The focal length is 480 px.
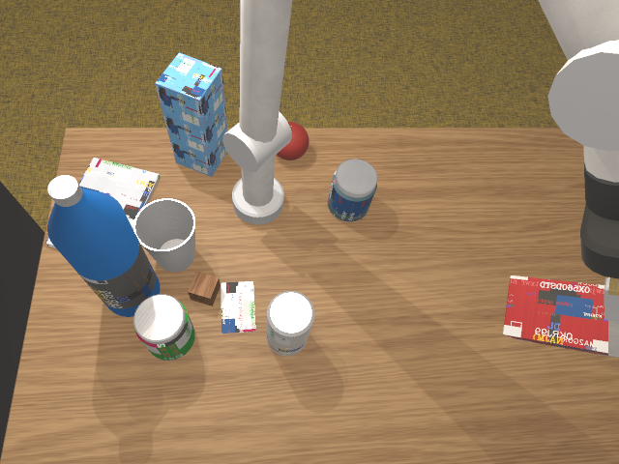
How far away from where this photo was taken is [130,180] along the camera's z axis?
0.862m

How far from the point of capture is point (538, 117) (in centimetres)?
198.1

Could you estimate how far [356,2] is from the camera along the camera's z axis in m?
2.211

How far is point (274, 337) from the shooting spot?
26.91 inches

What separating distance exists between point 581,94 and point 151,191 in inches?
28.26

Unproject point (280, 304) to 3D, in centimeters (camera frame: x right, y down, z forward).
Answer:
(-4.0, 10.0, 66.5)

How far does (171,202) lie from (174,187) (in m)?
0.144

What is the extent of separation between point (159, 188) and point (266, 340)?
1.129ft

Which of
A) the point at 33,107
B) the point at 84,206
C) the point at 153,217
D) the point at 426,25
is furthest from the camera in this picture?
the point at 426,25

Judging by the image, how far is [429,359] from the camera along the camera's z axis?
77.2cm

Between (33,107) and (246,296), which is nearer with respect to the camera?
(246,296)

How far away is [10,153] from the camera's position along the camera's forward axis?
65.88 inches

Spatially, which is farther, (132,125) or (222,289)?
(132,125)

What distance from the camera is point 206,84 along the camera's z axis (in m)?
0.727

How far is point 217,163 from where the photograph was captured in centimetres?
89.3

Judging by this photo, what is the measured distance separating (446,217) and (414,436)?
1.286 ft

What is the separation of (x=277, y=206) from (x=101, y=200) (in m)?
0.339

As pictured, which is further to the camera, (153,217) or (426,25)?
(426,25)

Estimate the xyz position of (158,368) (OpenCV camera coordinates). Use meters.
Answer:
(-0.230, 0.208, 0.727)

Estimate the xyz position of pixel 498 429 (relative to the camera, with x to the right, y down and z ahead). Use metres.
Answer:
(0.288, 0.302, 0.732)

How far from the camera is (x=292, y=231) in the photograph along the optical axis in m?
0.856

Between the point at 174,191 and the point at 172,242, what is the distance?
0.104 m

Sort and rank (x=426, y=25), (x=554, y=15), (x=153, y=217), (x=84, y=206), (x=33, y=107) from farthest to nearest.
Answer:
(x=426, y=25) → (x=33, y=107) → (x=153, y=217) → (x=84, y=206) → (x=554, y=15)
